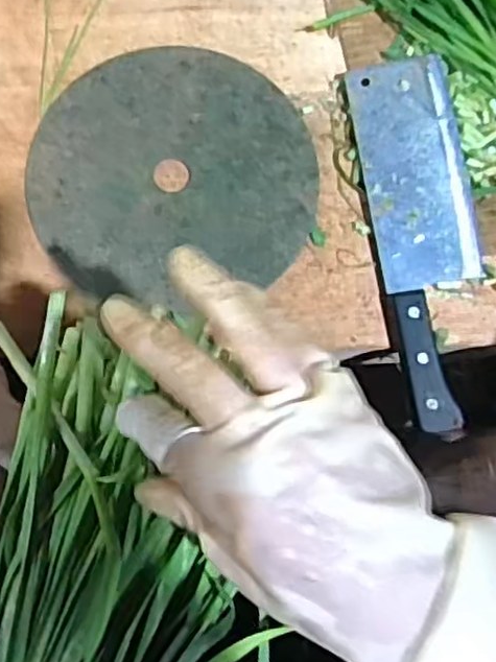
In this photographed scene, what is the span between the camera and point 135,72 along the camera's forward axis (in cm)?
51.1

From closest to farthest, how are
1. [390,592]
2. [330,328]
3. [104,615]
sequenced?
1. [390,592]
2. [104,615]
3. [330,328]

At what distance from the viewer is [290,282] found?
50.0 centimetres

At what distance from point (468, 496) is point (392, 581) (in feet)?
0.795

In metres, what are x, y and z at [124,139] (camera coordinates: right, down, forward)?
(-0.093, -0.143, 0.498)

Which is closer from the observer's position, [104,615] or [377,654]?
[377,654]

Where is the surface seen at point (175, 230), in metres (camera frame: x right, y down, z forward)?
(-0.055, -0.074, 0.495)

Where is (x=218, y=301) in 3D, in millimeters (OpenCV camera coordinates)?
(-12, -12, 262)

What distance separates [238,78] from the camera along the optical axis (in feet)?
1.706

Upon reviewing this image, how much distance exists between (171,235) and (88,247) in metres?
0.061

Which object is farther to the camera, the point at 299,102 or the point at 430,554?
the point at 299,102

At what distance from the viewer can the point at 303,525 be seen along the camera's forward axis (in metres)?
0.245

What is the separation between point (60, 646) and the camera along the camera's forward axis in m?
0.302

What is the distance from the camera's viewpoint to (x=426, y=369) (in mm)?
485

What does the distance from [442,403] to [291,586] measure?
0.259 meters

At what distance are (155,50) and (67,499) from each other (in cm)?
36.1

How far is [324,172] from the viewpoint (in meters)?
0.520

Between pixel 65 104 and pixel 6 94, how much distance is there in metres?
0.046

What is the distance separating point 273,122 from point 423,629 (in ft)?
1.230

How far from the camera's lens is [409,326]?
1.612 ft

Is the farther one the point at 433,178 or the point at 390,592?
the point at 433,178

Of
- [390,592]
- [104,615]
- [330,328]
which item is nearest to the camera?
[390,592]

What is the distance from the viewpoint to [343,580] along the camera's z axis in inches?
9.69
